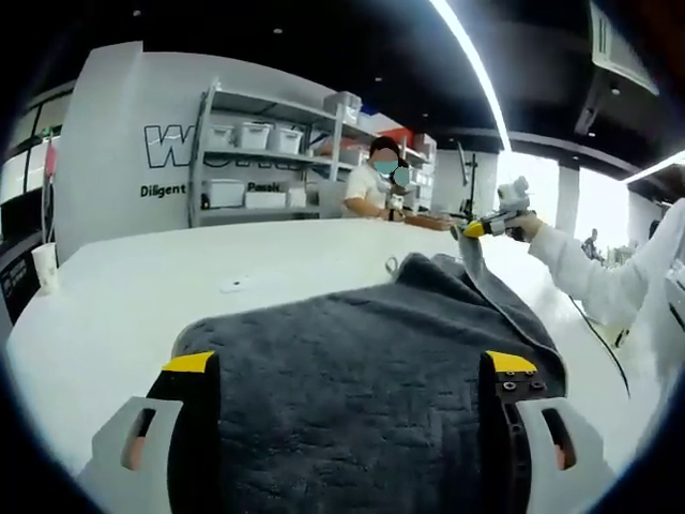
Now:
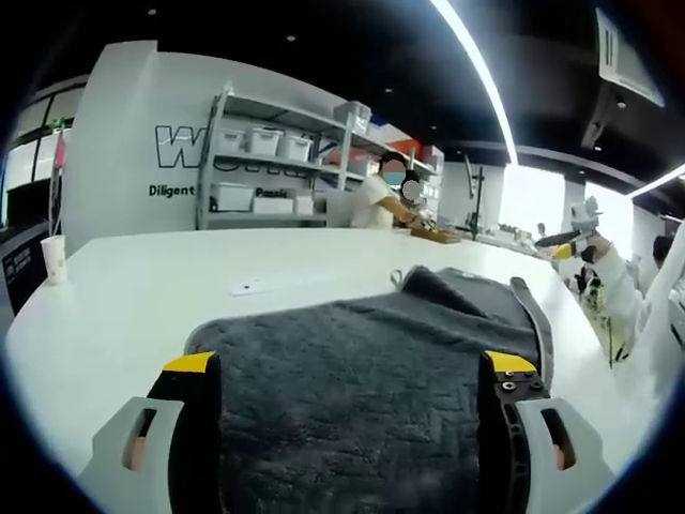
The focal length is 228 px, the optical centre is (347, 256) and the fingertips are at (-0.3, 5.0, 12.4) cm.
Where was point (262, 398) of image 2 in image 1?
[251, 402]
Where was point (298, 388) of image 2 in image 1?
[289, 389]
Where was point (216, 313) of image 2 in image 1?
[206, 311]
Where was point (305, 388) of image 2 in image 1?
[296, 389]
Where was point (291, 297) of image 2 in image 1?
[283, 291]
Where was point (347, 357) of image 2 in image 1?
[341, 353]
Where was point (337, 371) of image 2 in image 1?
[331, 369]
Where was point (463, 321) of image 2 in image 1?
[464, 311]
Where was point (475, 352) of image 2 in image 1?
[477, 345]
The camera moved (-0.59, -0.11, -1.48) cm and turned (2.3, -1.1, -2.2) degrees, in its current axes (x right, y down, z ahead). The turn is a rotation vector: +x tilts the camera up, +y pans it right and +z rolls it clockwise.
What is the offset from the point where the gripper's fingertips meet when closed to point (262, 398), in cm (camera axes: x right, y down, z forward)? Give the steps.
Same point in image 1: (251, 402)
Lens distortion: too large to triangulate
Depth by eye ~ 13.9 cm
Right of the camera ~ -6.4 cm
Down from the camera ~ 10.7 cm
From the fingertips = (right, down, depth) - fingertips = (-6.4, 10.7, 13.9) - (-0.3, 5.0, 12.4) = (-6.1, 5.7, 1.5) cm
Between the fingers? no
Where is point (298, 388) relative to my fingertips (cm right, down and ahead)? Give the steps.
Same point in image 1: (289, 389)
Lens distortion: too large to triangulate
Depth by eye ~ 15.8 cm
Right of the camera ~ -3.9 cm
Down from the camera ~ 10.6 cm
From the fingertips = (right, down, depth) - fingertips = (-3.9, 10.6, 15.8) - (-0.3, 5.0, 12.4) = (-3.6, 5.6, 3.4) cm
Between the fingers? no
